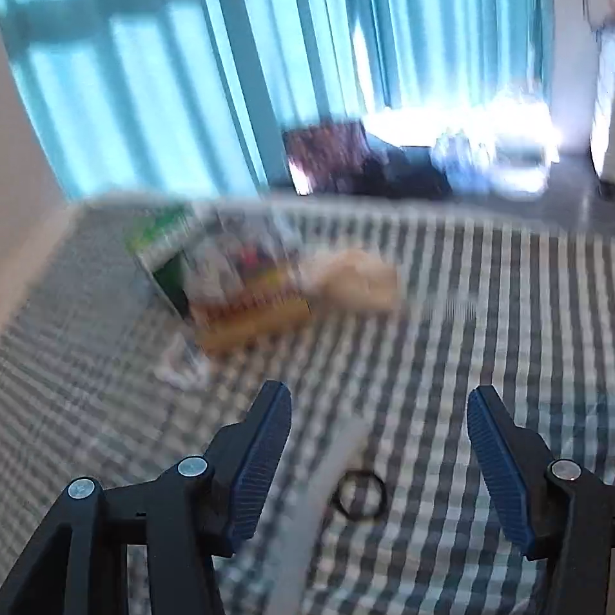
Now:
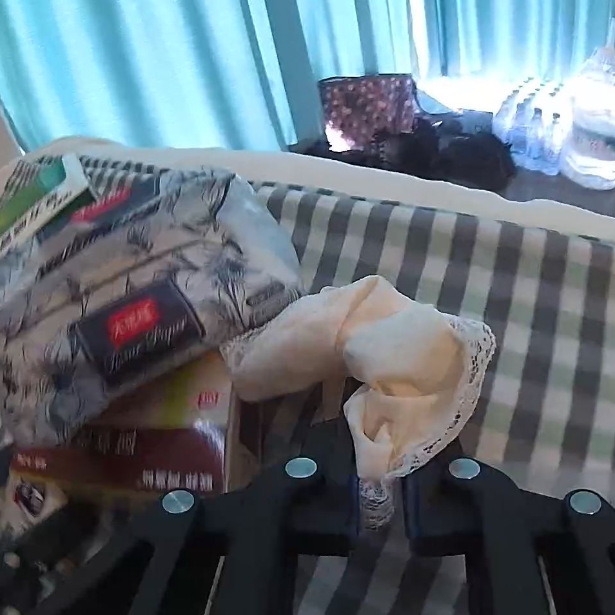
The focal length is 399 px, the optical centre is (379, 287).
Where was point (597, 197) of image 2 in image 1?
[525, 207]
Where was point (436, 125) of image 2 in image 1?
[383, 163]
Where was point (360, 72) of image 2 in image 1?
[316, 121]
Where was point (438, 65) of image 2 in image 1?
[382, 100]
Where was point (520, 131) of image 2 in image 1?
[453, 159]
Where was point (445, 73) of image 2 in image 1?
[389, 106]
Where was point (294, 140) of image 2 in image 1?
[266, 184]
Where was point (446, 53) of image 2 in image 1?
[388, 90]
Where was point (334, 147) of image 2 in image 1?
[298, 189]
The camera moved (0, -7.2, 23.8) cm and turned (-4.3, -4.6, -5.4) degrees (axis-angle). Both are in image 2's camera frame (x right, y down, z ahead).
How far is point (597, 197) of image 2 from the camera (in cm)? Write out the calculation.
Same point in image 1: (525, 207)
Lens distortion: too large to triangulate
Depth by eye ≈ 109.9 cm
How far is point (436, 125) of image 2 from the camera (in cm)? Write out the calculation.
Same point in image 1: (383, 163)
Lens distortion: too large to triangulate
Depth by eye ≈ 126.6 cm
